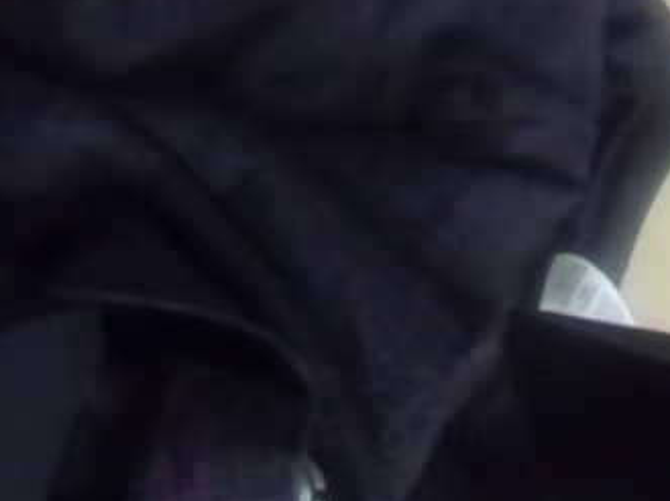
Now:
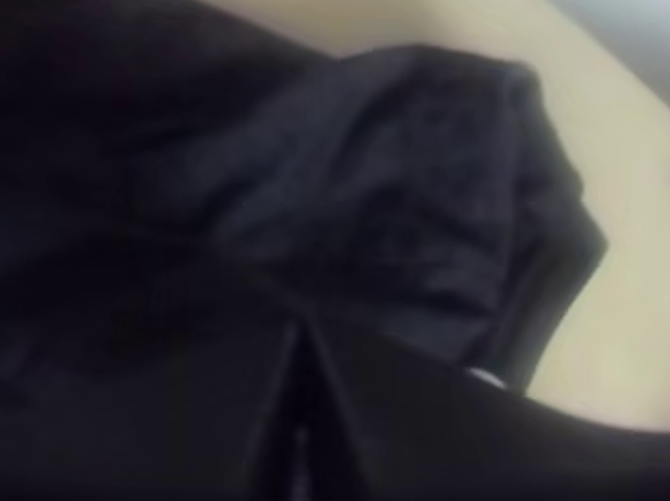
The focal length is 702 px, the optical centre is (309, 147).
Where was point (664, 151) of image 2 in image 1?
out of view
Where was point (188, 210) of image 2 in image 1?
[203, 47]
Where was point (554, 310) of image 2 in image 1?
[648, 184]
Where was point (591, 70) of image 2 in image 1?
out of view
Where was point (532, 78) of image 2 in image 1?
out of view
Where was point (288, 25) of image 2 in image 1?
out of view
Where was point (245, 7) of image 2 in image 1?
out of view
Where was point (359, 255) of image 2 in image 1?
[423, 108]
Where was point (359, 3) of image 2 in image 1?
out of view
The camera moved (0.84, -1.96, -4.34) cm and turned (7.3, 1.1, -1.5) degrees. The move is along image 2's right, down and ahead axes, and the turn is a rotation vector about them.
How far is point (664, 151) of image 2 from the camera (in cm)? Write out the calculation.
Same point in image 1: out of view, so can't triangulate
Depth ≈ 30.0 cm
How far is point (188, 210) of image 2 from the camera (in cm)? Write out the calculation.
Same point in image 1: (203, 47)
Lens distortion: small
With the camera's turn undone = (203, 47) rotated by (-7.3, -1.1, 1.5) degrees = (192, 134)
Shift in y = 134 − 210 = -76 px
Pixels from centre = 134 − 147 = -13 px
Depth = (focal length × move down − pixels from centre × move ahead) / shift = (702 × (-1.96) − (-13) × (-4.34)) / (-76) = (-1375.92 − 56.42) / (-76) = -1432.34 / (-76) = 18.8 cm
